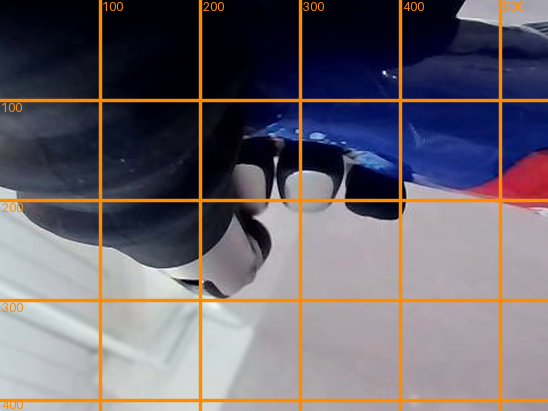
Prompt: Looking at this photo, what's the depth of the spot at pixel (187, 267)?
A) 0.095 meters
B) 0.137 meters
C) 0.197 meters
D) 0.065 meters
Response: A

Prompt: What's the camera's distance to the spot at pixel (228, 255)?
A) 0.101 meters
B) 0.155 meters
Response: A

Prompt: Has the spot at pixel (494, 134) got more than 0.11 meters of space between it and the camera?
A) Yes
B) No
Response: B

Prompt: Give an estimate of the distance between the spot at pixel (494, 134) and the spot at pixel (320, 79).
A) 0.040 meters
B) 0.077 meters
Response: A

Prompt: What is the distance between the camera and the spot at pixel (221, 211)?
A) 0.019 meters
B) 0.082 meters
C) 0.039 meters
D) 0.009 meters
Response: B

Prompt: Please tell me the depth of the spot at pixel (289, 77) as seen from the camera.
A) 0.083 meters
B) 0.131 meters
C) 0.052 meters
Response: A

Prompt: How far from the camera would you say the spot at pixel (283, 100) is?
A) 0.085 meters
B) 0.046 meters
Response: A

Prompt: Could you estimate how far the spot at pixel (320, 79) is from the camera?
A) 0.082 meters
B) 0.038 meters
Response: A

